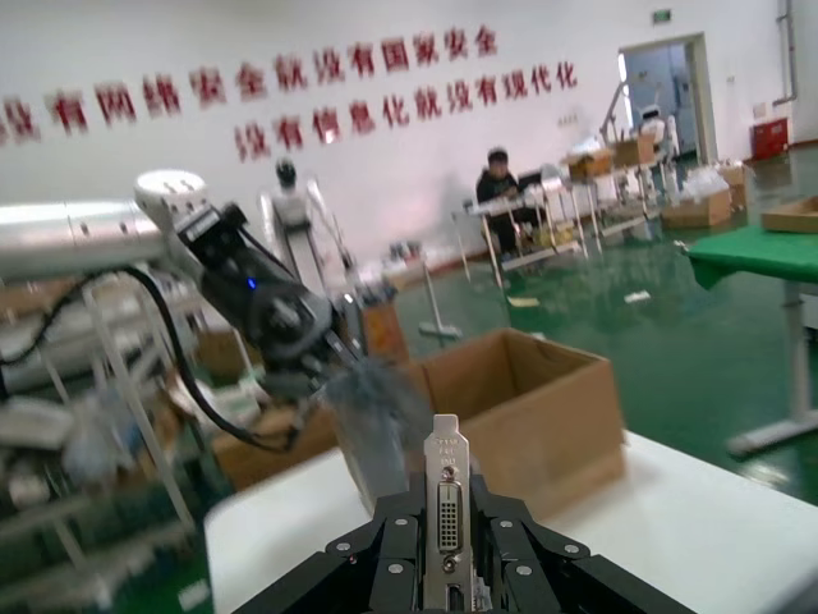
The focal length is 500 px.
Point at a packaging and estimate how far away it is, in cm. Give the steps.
Pixel: (634, 152)
Edge pixels: (614, 152), (653, 149)
Span in pixels = sqrt((653 - 614)**2 + (152 - 149)**2) = 39 px
True span ~ 36.1 cm
Distance = focal length * true span / span in pixels = 500 * 36.1 / 39 = 462.8 cm
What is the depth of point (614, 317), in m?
3.099
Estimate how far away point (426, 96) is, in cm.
503.8
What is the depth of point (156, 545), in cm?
199.1
